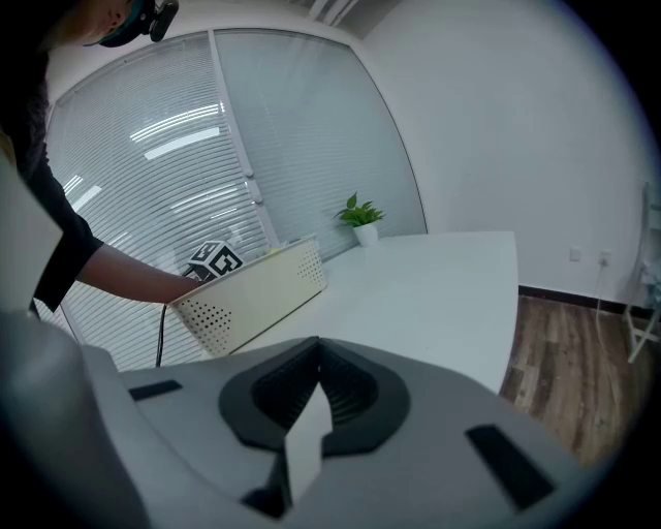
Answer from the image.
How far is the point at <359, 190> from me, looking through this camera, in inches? About 29.0 in.
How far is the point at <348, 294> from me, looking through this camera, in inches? About 13.1 in.
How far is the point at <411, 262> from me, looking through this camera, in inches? About 14.3 in.
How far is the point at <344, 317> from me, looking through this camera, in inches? About 10.4 in.
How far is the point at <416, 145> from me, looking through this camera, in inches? About 33.1 in.
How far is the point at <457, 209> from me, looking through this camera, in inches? About 33.8 in.
